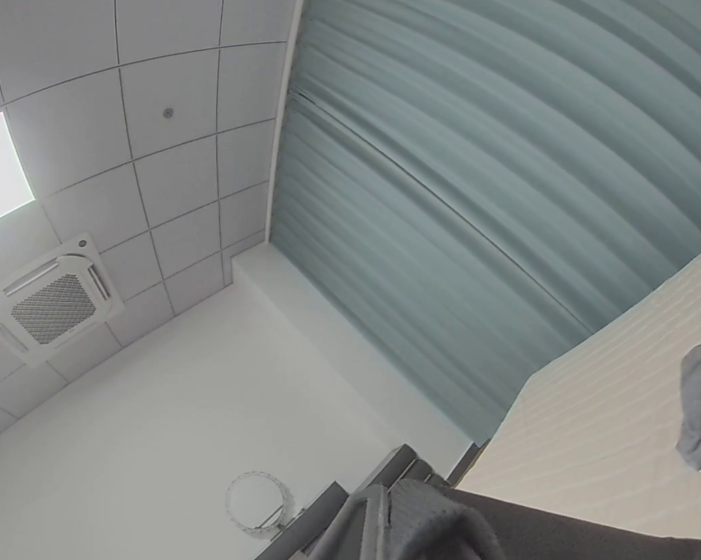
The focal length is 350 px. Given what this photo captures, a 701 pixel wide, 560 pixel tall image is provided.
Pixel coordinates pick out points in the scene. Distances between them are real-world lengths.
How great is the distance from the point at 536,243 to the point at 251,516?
2850 mm

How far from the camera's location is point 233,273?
140.48 inches

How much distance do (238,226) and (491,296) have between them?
2284mm

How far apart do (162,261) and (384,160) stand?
1940 millimetres

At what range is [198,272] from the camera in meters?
3.17

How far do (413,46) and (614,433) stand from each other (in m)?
1.89

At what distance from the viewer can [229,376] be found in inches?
120.94

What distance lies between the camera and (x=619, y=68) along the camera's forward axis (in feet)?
3.38

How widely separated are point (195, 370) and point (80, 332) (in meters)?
1.07

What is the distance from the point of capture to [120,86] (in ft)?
5.15

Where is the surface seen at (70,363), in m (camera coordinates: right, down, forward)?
(-2.460, 0.670, 2.540)

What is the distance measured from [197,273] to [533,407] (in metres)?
2.96

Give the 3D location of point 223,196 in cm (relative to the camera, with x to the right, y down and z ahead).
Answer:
(-103.8, -68.6, 277.5)

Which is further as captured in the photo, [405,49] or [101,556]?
[101,556]

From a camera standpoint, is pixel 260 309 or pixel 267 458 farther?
pixel 260 309

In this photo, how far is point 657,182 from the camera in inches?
43.53

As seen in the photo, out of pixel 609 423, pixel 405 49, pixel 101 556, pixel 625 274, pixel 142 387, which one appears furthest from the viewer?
pixel 142 387

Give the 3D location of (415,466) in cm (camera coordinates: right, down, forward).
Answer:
(51.8, 153.2, 258.4)

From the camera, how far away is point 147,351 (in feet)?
9.96

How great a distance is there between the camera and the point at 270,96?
7.822 ft

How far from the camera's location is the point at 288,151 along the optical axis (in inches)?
108.22

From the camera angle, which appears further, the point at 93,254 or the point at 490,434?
the point at 490,434

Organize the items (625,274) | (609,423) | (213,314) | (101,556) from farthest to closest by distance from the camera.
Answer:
(213,314), (101,556), (625,274), (609,423)
